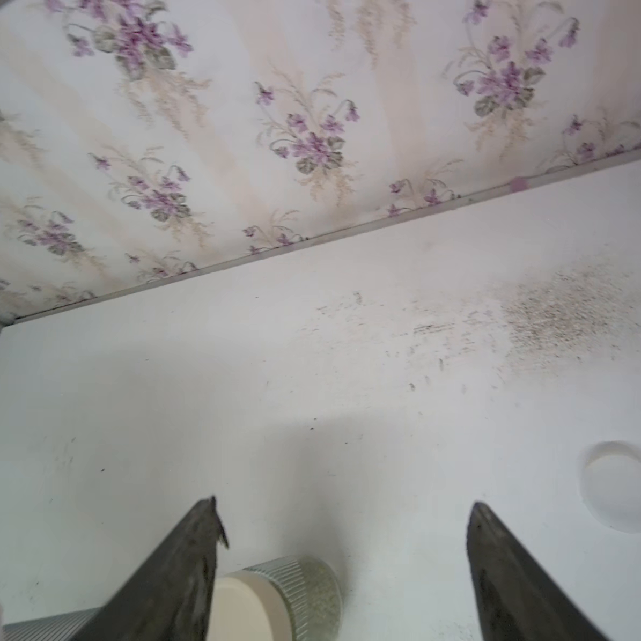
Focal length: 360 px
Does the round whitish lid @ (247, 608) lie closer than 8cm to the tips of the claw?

no

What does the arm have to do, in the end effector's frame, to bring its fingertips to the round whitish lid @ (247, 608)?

left 6.0cm, down 17.3cm and forward 6.7cm

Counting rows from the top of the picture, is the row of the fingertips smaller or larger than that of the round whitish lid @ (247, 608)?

smaller

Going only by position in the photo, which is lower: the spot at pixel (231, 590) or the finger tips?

the spot at pixel (231, 590)

